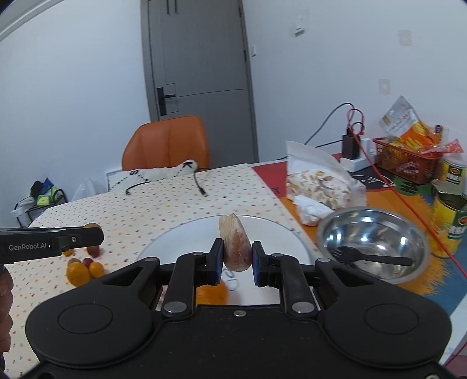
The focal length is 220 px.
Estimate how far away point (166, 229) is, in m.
0.371
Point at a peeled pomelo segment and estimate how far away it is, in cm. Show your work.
Pixel: (235, 245)
Edge pixels: (231, 214), (240, 271)
Size in the image = √((240 − 231)² + (271 − 214)²) = 58 px
Physical size ≈ 3.5 cm
Distance = focal length × physical size / size in the image = 220 × 3.5 / 58 = 13.3 cm
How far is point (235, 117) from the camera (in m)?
1.792
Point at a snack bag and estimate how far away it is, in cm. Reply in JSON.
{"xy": [318, 181], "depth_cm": 36.0}
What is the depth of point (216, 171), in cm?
63.0
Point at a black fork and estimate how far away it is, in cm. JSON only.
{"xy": [368, 255], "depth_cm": 23.3}
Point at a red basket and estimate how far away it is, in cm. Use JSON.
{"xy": [409, 160], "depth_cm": 43.3}
